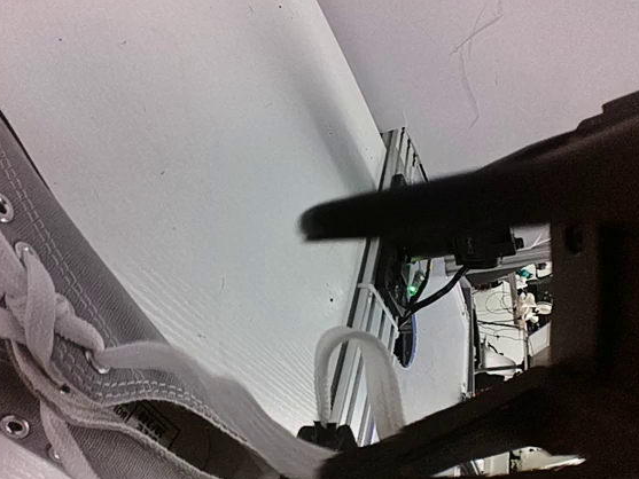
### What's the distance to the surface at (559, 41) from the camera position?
0.413m

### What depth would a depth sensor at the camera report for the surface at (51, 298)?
0.078m

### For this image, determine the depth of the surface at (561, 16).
0.387m

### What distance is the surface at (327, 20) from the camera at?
0.472m

